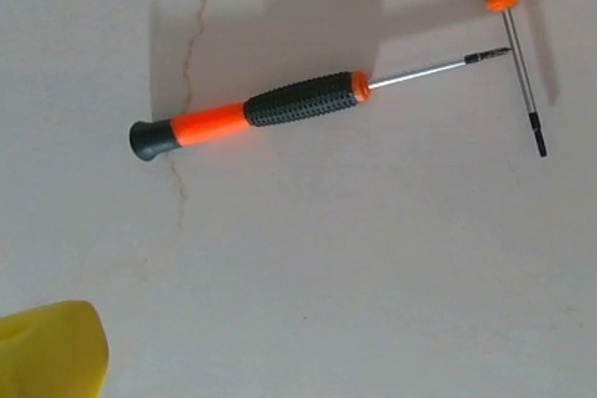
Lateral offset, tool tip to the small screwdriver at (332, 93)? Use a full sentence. The lateral shift required before the jaws line up with the small screwdriver at (332, 93) is 2.0 cm to the left.
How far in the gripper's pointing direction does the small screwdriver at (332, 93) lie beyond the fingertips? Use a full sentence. The along-axis distance from the fingertips to the small screwdriver at (332, 93) works out to 11.4 cm.
